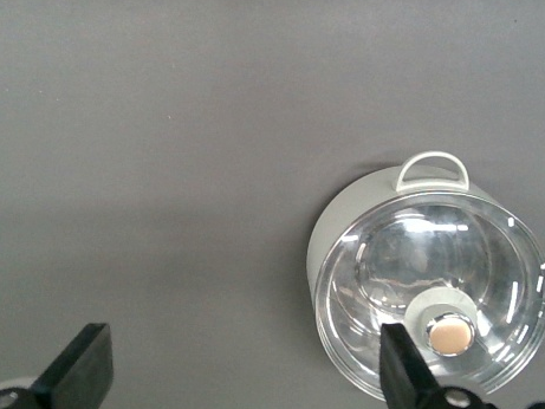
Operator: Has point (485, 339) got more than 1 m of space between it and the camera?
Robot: no
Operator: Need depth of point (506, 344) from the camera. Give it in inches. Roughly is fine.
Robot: 20
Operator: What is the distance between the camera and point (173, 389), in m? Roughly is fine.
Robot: 0.66
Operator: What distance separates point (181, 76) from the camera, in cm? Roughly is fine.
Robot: 54
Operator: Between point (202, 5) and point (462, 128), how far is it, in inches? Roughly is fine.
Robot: 13
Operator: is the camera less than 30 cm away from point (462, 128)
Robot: no
